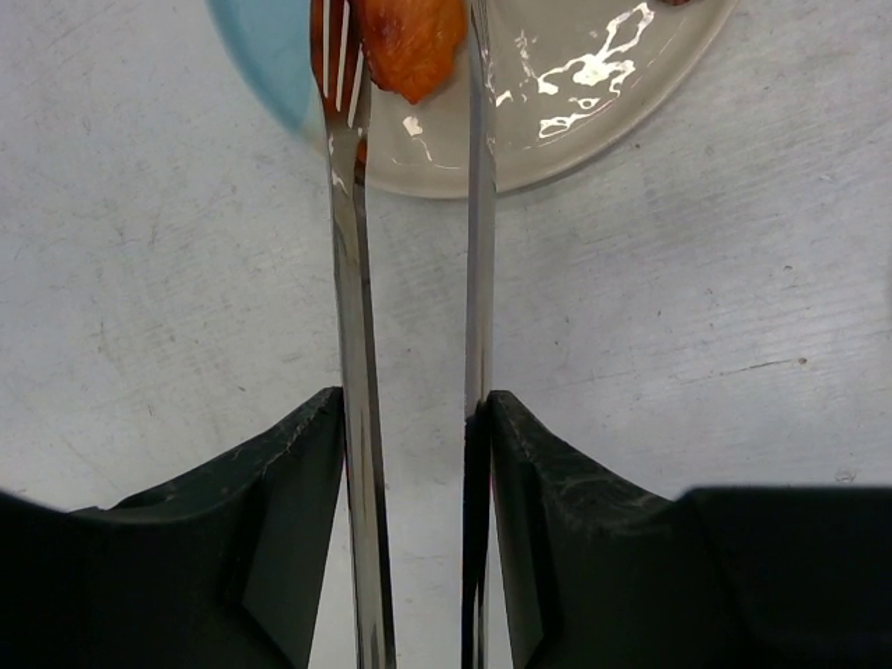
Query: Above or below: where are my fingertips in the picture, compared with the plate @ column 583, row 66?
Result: below
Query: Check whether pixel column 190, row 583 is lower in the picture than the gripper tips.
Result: yes
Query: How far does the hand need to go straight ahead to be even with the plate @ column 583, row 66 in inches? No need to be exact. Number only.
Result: 4
